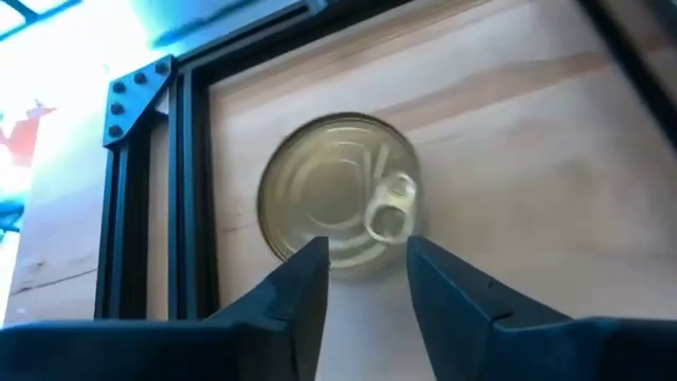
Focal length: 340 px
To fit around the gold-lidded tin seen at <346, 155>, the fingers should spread 8.1 centimetres.
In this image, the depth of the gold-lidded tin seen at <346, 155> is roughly 16.9 centimetres.
